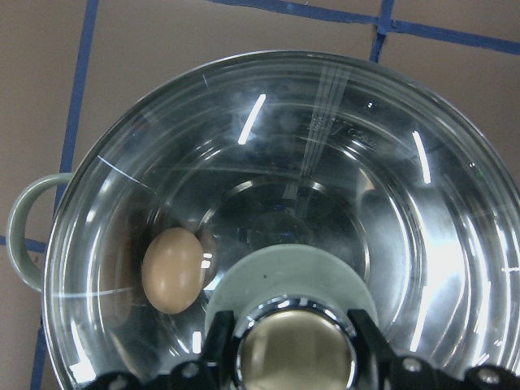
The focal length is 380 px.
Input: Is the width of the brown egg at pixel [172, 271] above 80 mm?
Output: No
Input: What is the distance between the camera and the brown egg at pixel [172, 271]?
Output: 250 mm
